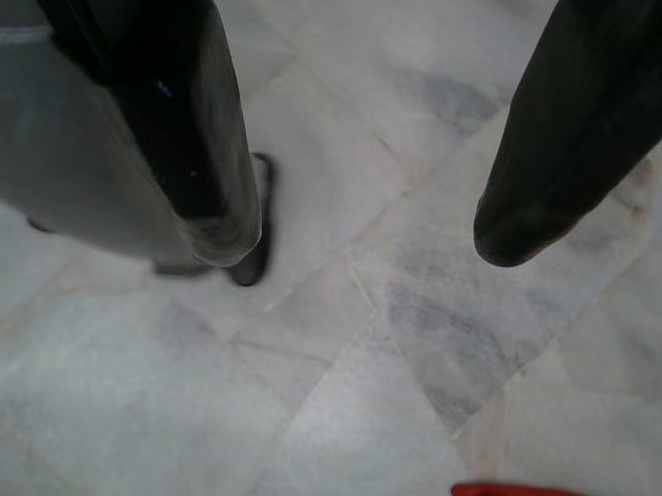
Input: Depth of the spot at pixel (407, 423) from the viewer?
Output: About 57.6 cm
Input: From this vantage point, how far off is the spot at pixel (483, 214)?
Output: About 9.6 cm
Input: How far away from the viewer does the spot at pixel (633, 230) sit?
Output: About 61.8 cm
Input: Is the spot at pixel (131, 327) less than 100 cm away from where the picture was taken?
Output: Yes
